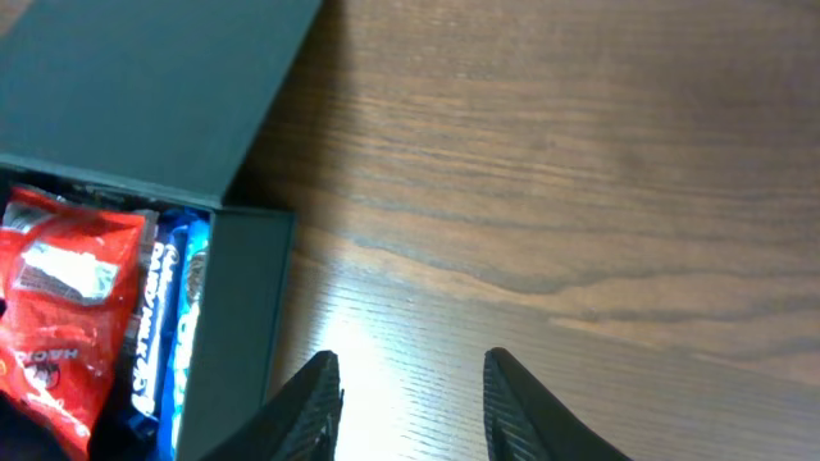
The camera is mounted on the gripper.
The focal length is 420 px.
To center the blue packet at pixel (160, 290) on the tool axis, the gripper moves 15cm to the left and 7cm down.
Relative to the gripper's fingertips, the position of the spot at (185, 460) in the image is lower.
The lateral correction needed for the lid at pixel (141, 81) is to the left.
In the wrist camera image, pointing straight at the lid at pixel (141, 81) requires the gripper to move up.
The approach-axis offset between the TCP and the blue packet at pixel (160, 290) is 14cm.
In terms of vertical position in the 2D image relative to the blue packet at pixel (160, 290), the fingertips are further down.
